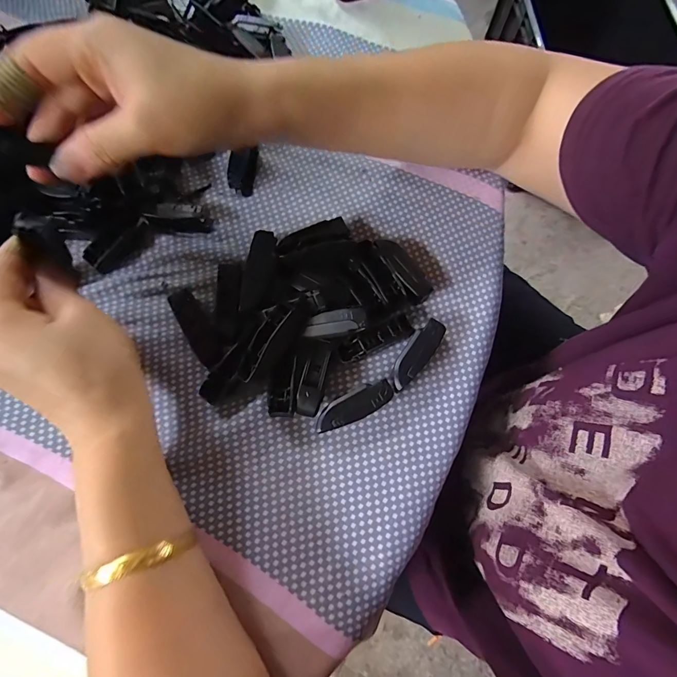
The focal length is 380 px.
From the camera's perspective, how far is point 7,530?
0.746 ft

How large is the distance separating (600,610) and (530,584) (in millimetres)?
42

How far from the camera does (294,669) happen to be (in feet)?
0.719

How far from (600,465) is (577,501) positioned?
0.026 m

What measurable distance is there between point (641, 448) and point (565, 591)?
86 millimetres

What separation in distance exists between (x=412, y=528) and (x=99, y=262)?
281 millimetres

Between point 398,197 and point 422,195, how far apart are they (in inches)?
0.75

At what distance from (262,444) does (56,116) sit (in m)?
0.217

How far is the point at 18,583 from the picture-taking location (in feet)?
0.727

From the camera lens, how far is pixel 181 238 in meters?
0.288

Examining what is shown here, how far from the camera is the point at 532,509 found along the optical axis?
0.235 m

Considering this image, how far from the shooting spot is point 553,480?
0.239 metres

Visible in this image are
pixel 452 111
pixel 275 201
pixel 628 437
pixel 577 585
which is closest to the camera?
pixel 577 585

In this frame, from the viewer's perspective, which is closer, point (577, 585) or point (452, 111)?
point (577, 585)

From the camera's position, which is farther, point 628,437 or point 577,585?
point 628,437

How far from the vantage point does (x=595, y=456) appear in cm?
22.8

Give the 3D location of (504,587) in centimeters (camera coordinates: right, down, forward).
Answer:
(9.6, 14.4, 22.0)

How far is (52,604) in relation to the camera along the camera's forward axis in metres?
0.221

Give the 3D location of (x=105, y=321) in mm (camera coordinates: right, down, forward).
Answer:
(-125, -9, 204)

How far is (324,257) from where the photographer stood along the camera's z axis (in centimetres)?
26.5

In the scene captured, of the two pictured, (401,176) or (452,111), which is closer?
(452,111)

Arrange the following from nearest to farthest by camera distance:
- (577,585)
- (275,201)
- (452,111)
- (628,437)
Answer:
(577,585) → (628,437) → (452,111) → (275,201)

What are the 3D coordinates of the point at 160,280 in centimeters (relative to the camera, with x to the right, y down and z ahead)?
(-13.0, -4.3, 27.8)
